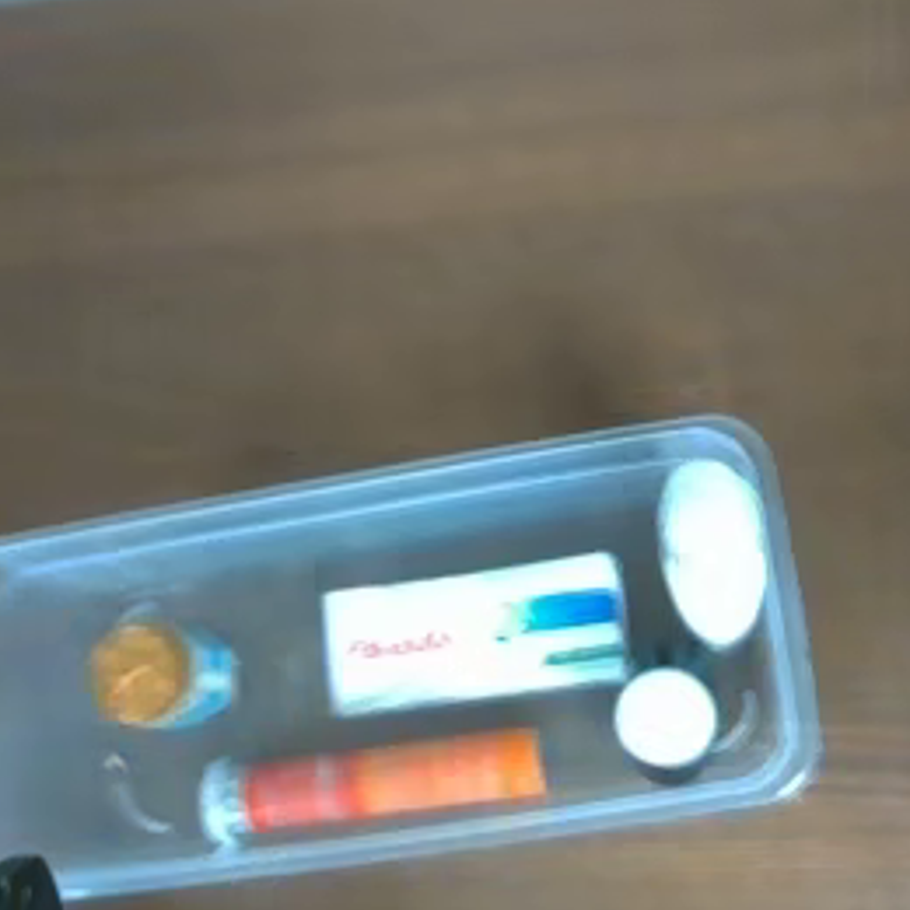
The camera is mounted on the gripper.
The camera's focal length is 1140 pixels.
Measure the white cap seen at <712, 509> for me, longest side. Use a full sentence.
Along its longest axis, the white cap seen at <712, 509> measures 2.6 inches.
